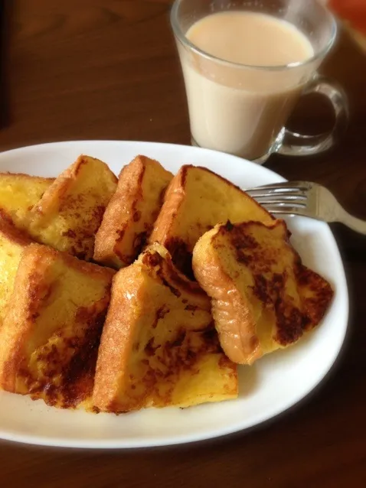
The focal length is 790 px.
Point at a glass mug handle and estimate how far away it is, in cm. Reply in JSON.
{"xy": [325, 138], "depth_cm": 53.0}
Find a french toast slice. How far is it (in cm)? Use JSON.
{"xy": [160, 342], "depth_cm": 39.8}
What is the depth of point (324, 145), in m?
0.53
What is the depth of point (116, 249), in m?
0.41
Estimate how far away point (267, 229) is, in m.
0.43
